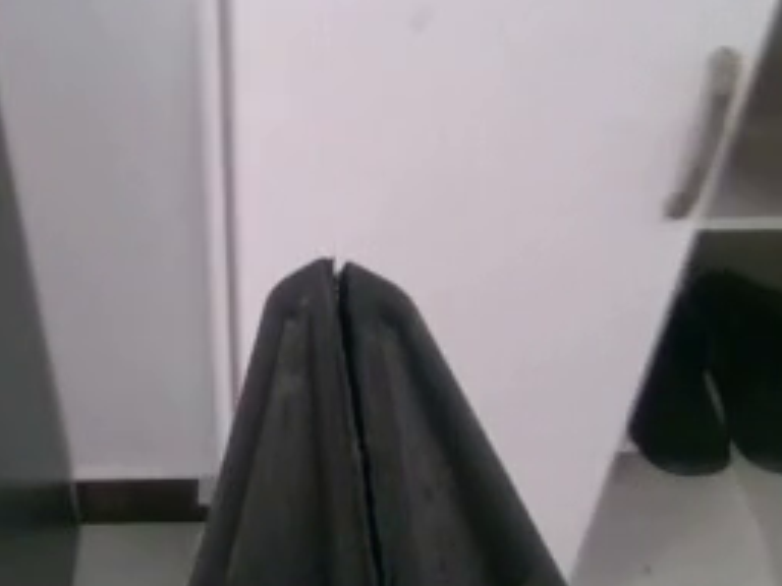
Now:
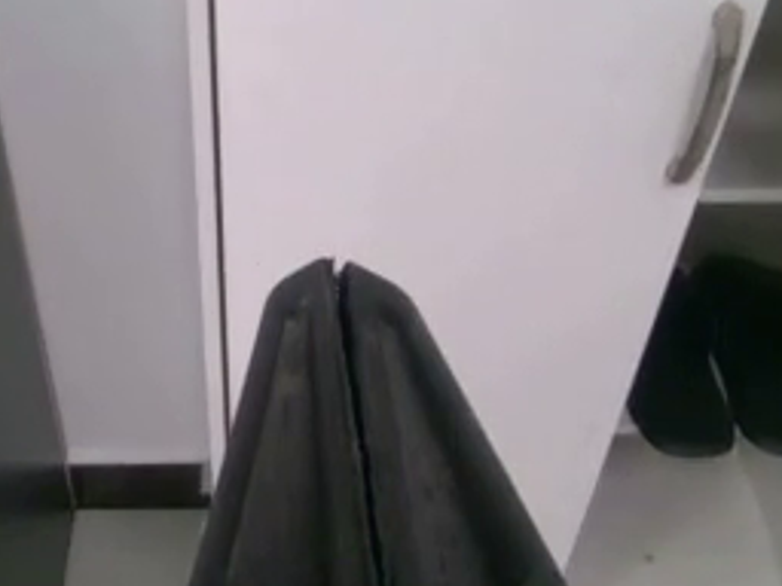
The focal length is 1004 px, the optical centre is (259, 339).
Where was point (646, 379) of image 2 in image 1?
[646, 401]
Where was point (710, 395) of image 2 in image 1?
[707, 414]
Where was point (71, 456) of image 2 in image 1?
[77, 472]
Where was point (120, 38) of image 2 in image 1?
[126, 67]
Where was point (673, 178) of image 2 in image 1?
[672, 213]
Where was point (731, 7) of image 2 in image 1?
[726, 52]
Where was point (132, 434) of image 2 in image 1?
[137, 451]
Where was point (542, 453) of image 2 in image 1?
[545, 468]
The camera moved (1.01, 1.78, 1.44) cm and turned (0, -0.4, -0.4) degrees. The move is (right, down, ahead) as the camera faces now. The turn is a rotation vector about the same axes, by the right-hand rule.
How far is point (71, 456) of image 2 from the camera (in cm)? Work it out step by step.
In image 1: (77, 472)
Lens distortion: small
Corrected for the turn = (77, 472) rotated by (0, 0.4, 0.4) degrees = (83, 471)
Disparity in y = 471 - 456 = 15 px
Pixels from centre = 471 - 339 = 132 px
Depth = (focal length · move down - pixels from centre · move ahead) / disparity = (1004 · 1.78 - 132 · 1.44) / 15 = (1787.12 - 190.08) / 15 = 1597.04 / 15 = 106.5 cm
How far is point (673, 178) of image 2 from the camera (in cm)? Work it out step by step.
In image 1: (672, 213)
Lens distortion: small
Corrected for the turn = (672, 213) rotated by (0, 0.4, 0.4) degrees = (681, 216)
Disparity in y = 216 - 178 = 38 px
Pixels from centre = 216 - 339 = -123 px
Depth = (focal length · move down - pixels from centre · move ahead) / disparity = (1004 · 1.78 - (-123) · 1.44) / 38 = (1787.12 - (-177.12)) / 38 = 1964.24 / 38 = 51.7 cm
